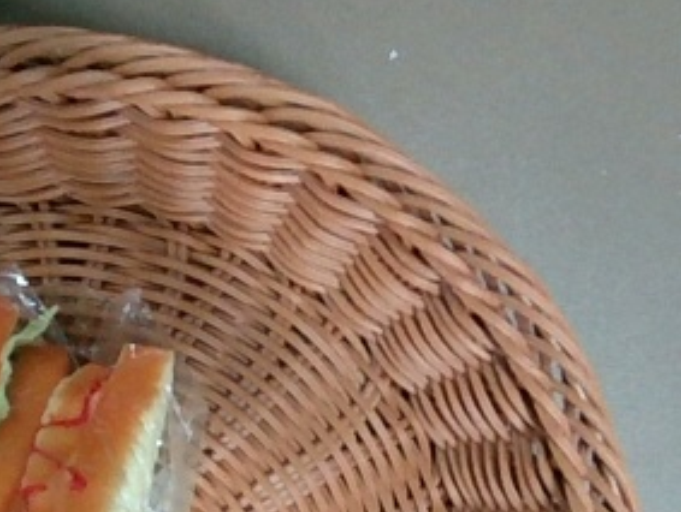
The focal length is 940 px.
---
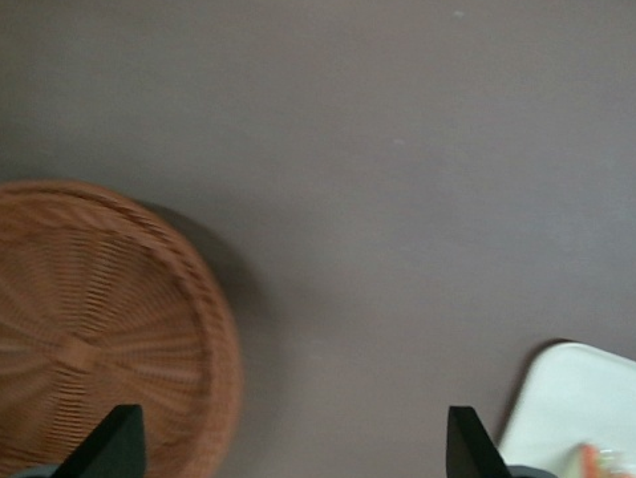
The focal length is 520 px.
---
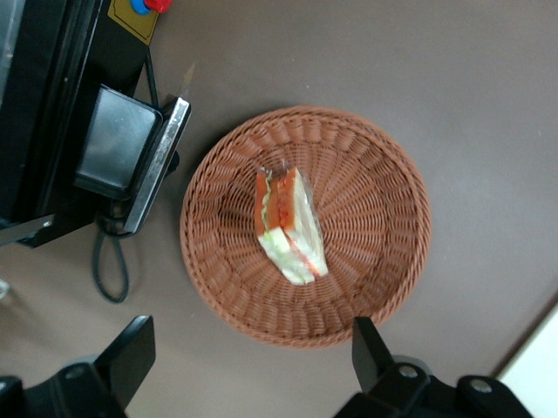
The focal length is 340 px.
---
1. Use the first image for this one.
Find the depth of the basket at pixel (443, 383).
approx. 0.241 m
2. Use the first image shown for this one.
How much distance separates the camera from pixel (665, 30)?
approx. 0.274 m
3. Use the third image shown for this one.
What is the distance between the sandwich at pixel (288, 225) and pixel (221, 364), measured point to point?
approx. 0.289 m
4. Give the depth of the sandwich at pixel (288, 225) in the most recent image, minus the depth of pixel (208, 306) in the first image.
0.070 m
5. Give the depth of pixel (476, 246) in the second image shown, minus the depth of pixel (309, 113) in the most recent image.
0.059 m
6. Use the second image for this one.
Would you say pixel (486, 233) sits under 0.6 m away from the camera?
yes
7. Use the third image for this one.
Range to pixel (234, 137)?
approx. 0.372 m
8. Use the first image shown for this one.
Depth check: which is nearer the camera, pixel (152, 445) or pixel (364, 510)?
pixel (152, 445)
